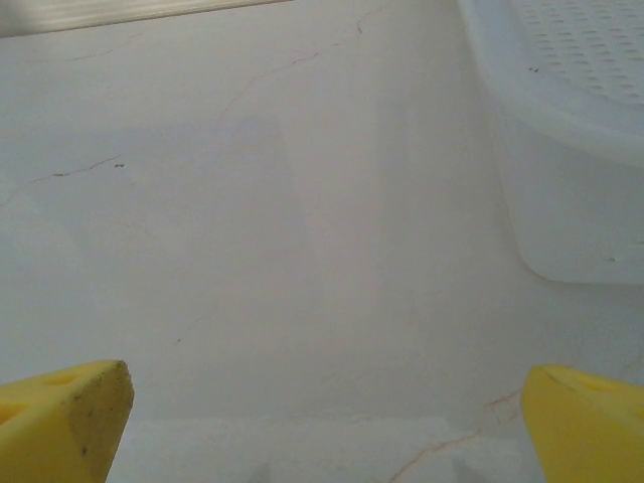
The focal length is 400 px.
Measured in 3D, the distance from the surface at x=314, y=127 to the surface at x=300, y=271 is 11cm.
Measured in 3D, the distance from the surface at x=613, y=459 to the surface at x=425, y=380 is 8cm.
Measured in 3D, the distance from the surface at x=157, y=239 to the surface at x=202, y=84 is 15cm.
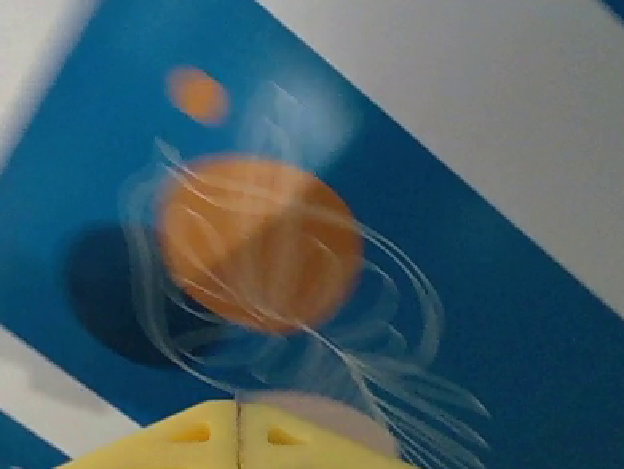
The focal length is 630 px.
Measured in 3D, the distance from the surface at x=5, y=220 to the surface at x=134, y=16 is 23cm.
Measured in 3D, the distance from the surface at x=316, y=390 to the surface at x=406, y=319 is 11cm.
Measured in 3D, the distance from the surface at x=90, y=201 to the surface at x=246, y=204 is 13cm.
